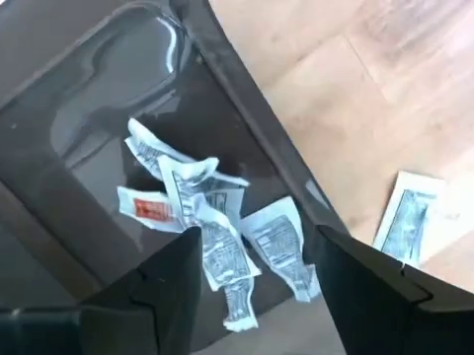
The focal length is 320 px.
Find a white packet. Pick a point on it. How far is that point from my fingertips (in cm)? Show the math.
Where the fingertips would meet: at (255, 236), depth: about 11.0 cm
White packet: at (273, 226), depth: about 16.8 cm
Ahead = object depth - fingertip depth = 16.8 - 11.0 = 5.8 cm
Right of the fingertips: about 1.5 cm
Down from the fingertips: about 0.5 cm
Straight-line distance = sqrt(ahead^2 + right^2 + down^2) = sqrt(5.8^2 + 1.5^2 + 0.5^2) = 6.0 cm
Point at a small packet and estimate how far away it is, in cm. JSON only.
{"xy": [239, 321], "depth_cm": 18.1}
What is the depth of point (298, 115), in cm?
15.9
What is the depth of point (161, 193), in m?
0.157
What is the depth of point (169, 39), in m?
0.145
